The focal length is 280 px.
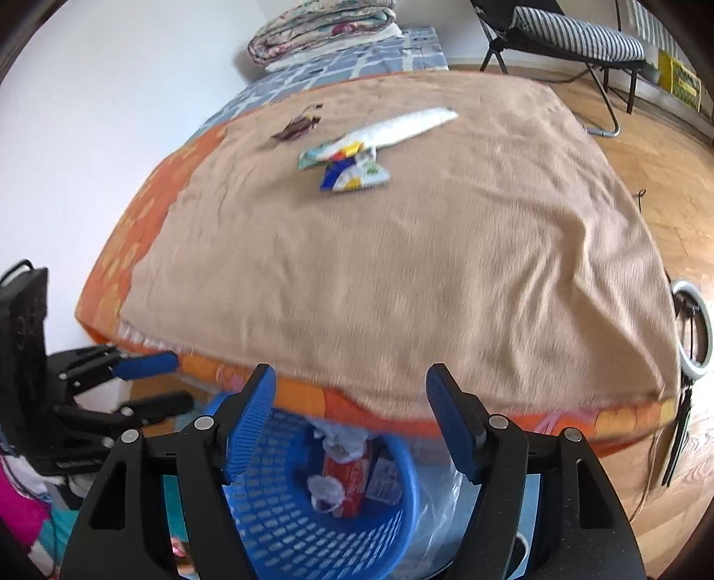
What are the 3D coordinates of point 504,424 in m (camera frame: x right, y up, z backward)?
(0.048, -0.040, -0.069)

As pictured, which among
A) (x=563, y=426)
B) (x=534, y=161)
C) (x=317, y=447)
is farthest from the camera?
(x=317, y=447)

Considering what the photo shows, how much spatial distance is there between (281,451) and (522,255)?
418 millimetres

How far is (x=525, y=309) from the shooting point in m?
0.158

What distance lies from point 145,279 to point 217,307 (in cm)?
19.2

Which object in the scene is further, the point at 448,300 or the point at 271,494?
the point at 271,494

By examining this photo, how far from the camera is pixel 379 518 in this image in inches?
12.57

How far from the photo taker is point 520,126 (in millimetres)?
239

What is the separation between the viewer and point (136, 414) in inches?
4.56

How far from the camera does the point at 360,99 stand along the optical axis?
36.4 centimetres

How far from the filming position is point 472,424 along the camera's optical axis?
7.2cm

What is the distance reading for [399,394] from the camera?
0.544 ft

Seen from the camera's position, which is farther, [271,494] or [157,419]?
[271,494]

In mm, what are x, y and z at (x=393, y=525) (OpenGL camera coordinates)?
(51, -281, -247)

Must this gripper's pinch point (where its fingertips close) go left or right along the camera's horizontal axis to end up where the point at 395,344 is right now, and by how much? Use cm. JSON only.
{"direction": "right", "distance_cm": 2.8}

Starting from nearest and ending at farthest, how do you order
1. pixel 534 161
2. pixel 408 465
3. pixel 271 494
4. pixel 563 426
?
pixel 563 426 < pixel 408 465 < pixel 534 161 < pixel 271 494

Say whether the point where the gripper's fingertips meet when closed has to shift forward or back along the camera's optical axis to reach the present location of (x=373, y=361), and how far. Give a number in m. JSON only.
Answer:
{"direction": "forward", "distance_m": 0.048}

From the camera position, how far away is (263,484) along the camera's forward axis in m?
0.318

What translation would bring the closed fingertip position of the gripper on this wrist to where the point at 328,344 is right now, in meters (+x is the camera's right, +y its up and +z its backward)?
(-0.017, 0.003, -0.062)

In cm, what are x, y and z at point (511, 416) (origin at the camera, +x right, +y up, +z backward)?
(10.0, -7.5, -13.8)

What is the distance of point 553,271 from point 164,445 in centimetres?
23.6

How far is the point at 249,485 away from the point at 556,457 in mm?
378

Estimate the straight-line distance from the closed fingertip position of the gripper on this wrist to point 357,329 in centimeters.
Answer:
6.1

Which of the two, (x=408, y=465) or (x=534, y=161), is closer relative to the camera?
(x=408, y=465)

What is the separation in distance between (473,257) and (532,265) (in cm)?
4.6

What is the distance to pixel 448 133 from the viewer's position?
0.261 m

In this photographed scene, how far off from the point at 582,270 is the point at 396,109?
1.026 ft
